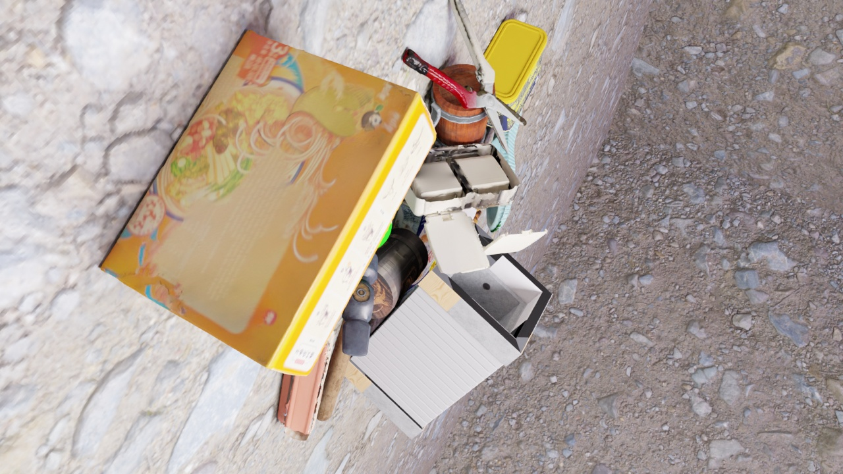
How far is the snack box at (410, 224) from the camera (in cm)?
93.0
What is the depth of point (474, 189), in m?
0.712
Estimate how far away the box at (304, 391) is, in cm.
73.6
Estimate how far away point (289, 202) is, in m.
0.381
